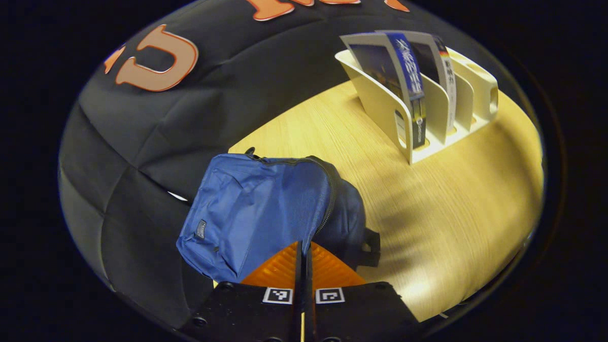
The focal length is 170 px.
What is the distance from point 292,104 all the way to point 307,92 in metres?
0.08

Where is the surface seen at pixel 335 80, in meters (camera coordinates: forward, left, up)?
(0.518, -0.121, 0.387)

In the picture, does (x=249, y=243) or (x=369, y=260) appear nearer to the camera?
(x=369, y=260)

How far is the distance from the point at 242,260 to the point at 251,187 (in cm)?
15.9

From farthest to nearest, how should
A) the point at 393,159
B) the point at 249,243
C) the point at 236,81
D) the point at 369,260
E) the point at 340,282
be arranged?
the point at 236,81 > the point at 393,159 > the point at 249,243 > the point at 369,260 > the point at 340,282

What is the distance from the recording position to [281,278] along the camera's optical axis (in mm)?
77

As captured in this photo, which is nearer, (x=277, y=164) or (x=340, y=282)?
(x=340, y=282)

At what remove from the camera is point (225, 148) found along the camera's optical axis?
0.69 m

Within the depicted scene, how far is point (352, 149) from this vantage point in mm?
356

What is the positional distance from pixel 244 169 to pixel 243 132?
0.38 m

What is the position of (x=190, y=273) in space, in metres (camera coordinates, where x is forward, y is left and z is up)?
(0.427, 0.483, -0.489)

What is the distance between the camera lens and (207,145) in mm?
624

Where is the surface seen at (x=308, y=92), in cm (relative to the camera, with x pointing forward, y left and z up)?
(54.5, -1.8, 33.7)

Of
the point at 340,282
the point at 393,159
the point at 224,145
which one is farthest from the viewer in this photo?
the point at 224,145

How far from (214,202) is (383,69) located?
0.44 m

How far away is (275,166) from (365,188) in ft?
0.59

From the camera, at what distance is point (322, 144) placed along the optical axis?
0.41 metres

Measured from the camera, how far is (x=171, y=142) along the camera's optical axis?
0.50 metres

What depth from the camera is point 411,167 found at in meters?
0.26

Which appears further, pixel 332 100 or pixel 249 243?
pixel 332 100

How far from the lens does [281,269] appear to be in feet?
0.29

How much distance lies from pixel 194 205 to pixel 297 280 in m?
0.38

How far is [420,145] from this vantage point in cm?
24.3
